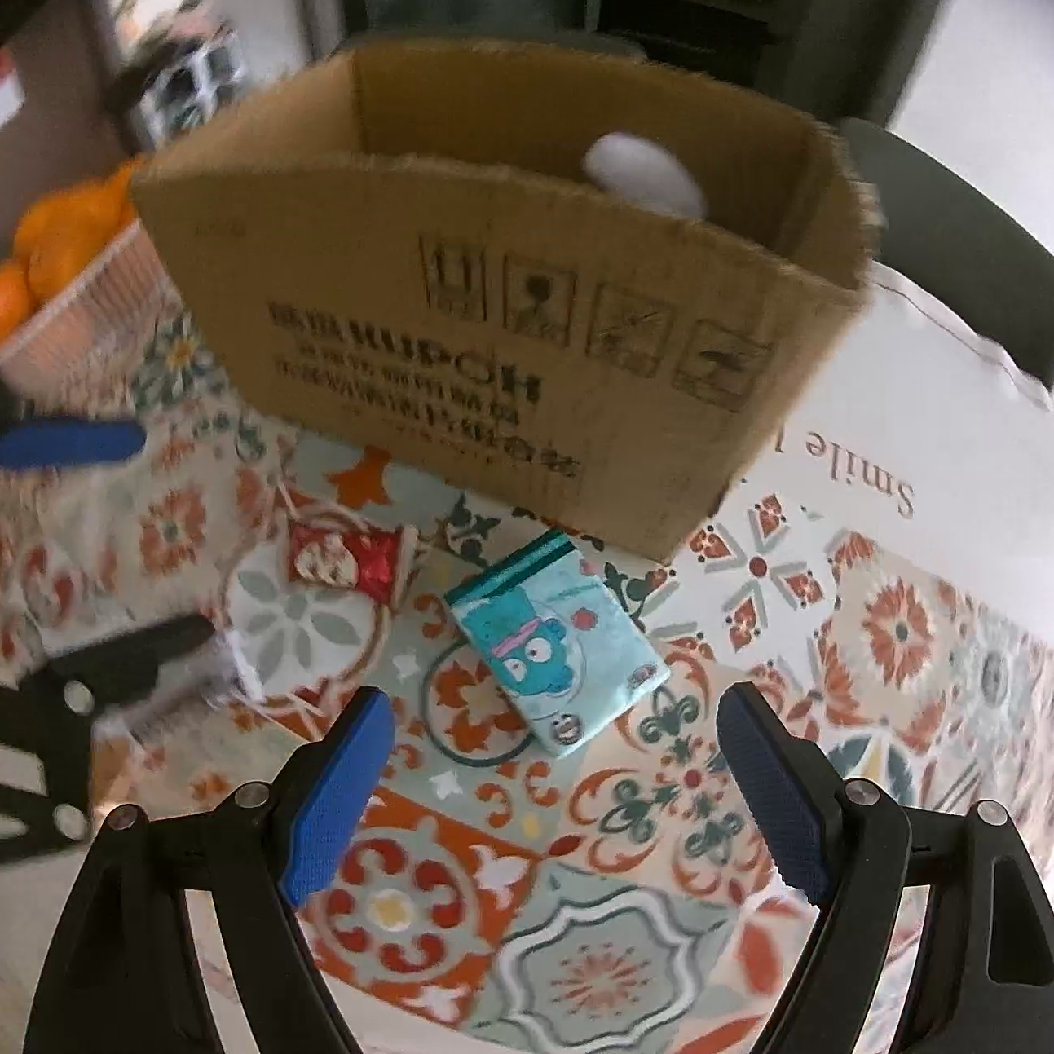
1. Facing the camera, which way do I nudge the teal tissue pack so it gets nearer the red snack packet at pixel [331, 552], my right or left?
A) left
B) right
B) right
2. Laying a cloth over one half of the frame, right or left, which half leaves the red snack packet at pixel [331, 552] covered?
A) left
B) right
A) left
